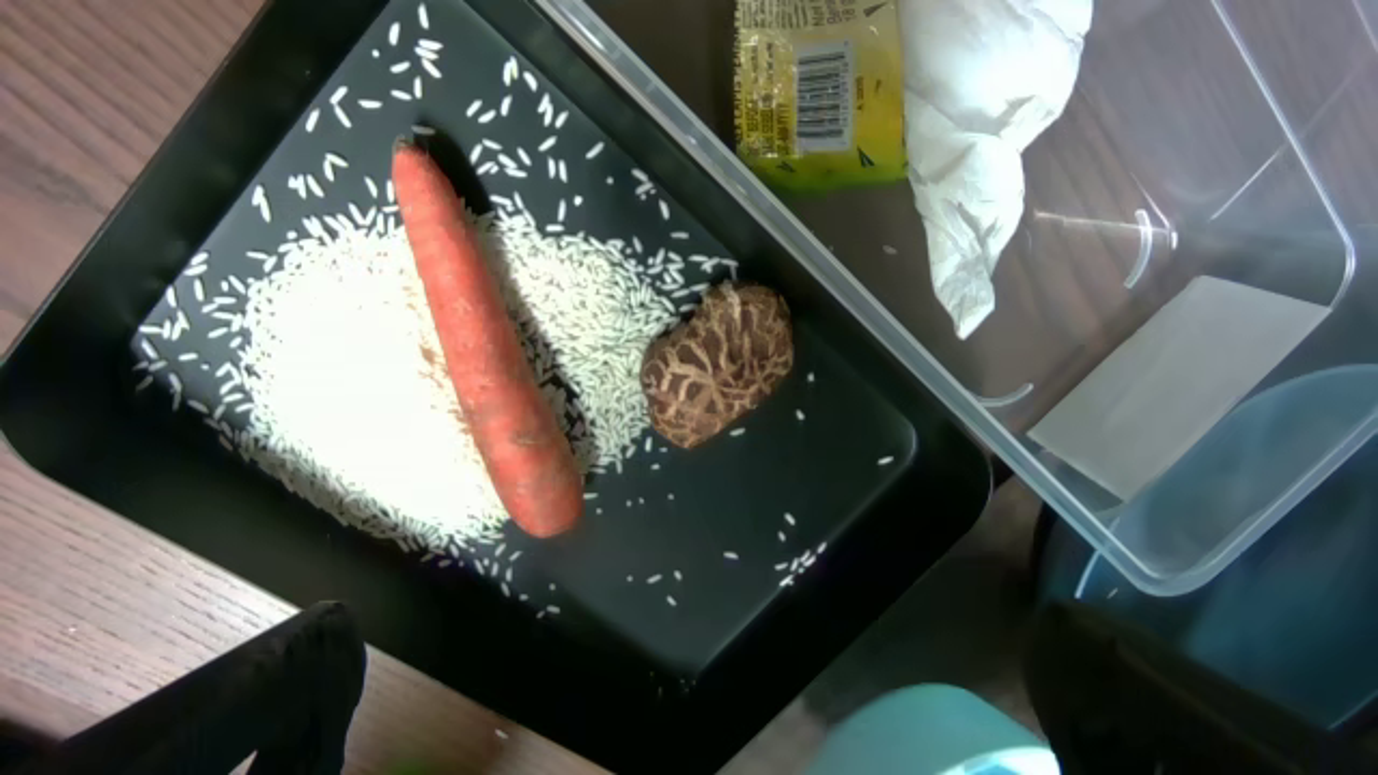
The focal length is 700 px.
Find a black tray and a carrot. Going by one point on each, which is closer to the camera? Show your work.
Black tray: pixel (649, 681), depth ≈ 30.8 cm
Carrot: pixel (524, 448), depth ≈ 22.9 cm
Comparison: 22.9 < 30.8
Closer to the camera: carrot
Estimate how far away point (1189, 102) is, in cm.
26.4
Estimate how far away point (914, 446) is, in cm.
29.0
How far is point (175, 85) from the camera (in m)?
0.20
